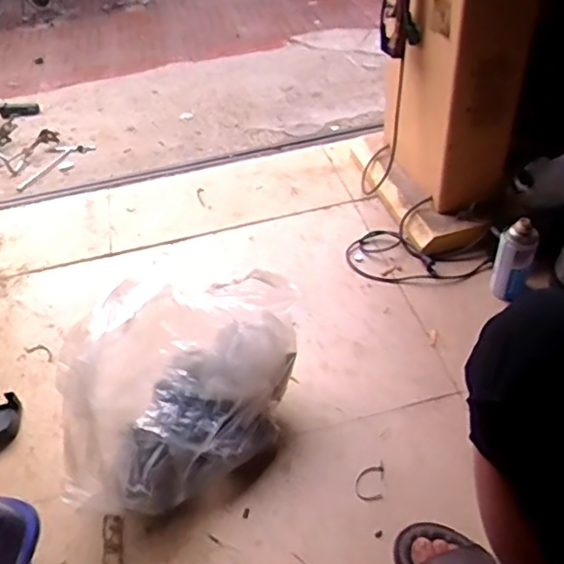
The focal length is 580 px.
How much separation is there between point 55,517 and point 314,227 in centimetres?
78.4

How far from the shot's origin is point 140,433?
842 millimetres

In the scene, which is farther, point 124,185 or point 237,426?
point 124,185

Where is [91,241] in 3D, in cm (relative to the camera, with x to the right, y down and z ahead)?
(-46.1, -9.7, 139.2)

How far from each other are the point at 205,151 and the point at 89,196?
35.7 centimetres

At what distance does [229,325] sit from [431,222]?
1.905 ft

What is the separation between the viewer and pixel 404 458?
3.041 ft

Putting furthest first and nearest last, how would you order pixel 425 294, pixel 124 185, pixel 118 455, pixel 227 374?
pixel 124 185
pixel 425 294
pixel 227 374
pixel 118 455

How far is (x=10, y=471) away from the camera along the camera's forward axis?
953 mm

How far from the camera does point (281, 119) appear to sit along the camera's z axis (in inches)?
69.64

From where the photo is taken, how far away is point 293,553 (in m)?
0.83

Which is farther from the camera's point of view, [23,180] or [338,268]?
[23,180]

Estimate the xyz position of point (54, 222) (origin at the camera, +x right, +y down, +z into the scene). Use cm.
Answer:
(-57.1, -14.9, 144.7)

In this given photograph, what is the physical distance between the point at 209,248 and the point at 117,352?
44.6cm

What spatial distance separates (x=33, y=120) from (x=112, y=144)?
44.5cm

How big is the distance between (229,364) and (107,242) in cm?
65.4

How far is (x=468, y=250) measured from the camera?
1.22 meters

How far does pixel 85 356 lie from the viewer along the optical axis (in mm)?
844

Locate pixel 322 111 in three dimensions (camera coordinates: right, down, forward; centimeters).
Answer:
(12.6, -53.6, 181.5)

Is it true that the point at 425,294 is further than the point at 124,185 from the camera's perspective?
No

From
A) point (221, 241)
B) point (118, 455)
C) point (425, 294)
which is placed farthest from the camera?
point (221, 241)

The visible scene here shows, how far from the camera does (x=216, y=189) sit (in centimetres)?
147.0

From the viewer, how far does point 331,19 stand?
258.4 cm
